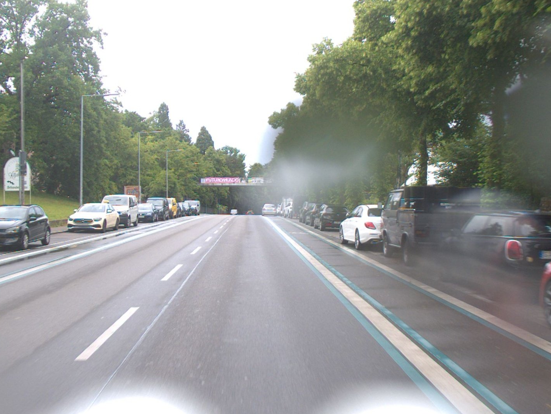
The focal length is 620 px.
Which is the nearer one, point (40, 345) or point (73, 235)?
point (40, 345)

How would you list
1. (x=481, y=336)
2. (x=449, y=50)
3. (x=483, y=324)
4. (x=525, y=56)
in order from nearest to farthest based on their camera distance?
1. (x=481, y=336)
2. (x=483, y=324)
3. (x=525, y=56)
4. (x=449, y=50)

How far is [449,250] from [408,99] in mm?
16957

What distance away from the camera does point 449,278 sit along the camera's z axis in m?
12.7

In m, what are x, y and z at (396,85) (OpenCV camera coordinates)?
(4.91, -4.71, 25.46)

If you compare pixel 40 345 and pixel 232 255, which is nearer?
pixel 40 345

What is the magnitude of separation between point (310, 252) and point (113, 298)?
31.1 feet

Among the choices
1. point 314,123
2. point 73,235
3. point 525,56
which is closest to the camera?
point 525,56

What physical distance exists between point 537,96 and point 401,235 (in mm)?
14967

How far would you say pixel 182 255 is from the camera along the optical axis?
57.1ft

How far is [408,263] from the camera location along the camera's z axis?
1572cm

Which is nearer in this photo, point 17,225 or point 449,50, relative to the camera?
point 17,225

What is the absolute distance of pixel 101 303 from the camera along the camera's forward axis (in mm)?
9264

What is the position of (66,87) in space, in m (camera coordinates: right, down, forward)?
(-17.37, -9.44, 51.49)

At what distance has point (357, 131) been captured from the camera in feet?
117

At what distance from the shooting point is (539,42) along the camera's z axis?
57.9 feet

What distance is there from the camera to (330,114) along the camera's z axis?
42269 millimetres

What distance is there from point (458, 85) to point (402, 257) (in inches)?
296

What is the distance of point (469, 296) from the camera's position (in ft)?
34.2

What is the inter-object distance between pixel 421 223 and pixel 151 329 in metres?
9.36

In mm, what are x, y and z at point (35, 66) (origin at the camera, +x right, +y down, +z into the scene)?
(-19739, -10980, 50851)

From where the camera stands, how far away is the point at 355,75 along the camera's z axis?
25558 mm

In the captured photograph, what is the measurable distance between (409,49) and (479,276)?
830 centimetres
